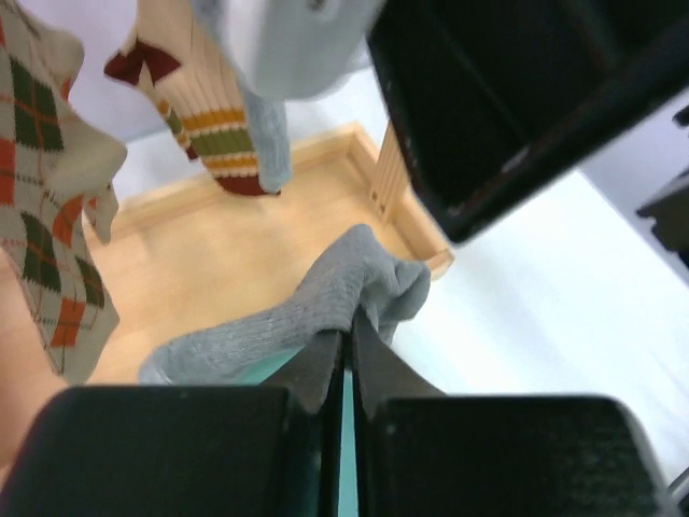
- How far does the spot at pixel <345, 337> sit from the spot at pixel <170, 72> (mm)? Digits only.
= 324
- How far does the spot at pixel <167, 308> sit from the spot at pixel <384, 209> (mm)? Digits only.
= 286
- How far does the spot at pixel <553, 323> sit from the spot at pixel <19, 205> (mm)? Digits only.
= 545
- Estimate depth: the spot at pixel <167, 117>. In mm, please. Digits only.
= 397
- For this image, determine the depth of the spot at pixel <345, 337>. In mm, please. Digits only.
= 116
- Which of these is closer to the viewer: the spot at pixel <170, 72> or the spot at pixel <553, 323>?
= spot at pixel <170, 72>
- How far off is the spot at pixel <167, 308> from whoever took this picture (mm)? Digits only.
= 475
